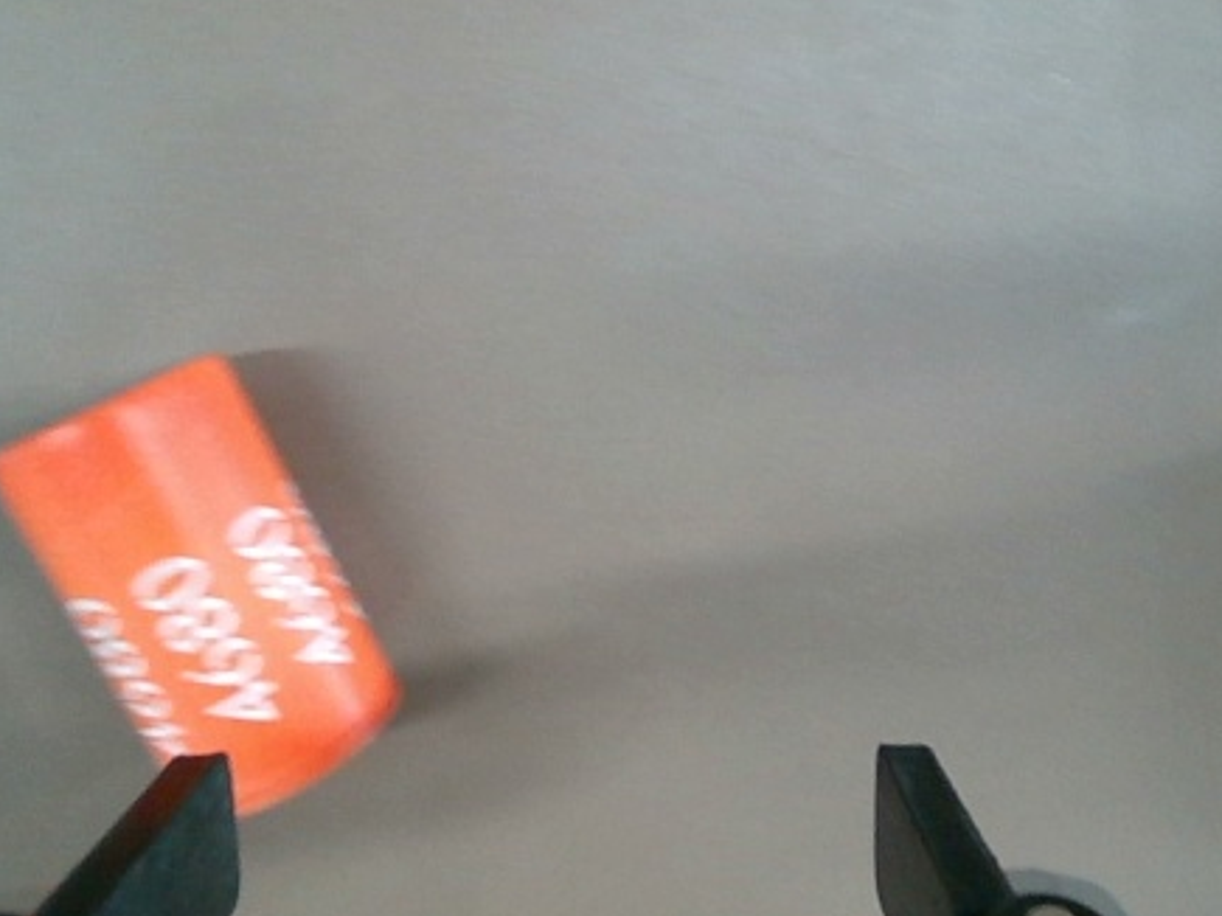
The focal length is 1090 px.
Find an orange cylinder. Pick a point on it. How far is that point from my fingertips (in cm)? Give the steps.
Where the fingertips would meet: at (561, 774), depth ≈ 16.4 cm
Orange cylinder: at (155, 504), depth ≈ 19.8 cm
Forward = object depth - fingertip depth = 19.8 - 16.4 = 3.4 cm
Right of the fingertips ≈ -7.6 cm
Down from the fingertips ≈ -3.7 cm
Straight-line distance = √(forward² + right² + down²) = √(3.4² + (-7.6)² + (-3.7)²) = 9.1 cm
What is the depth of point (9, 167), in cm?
22.3
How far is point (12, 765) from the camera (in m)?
0.237
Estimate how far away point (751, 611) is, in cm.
26.5
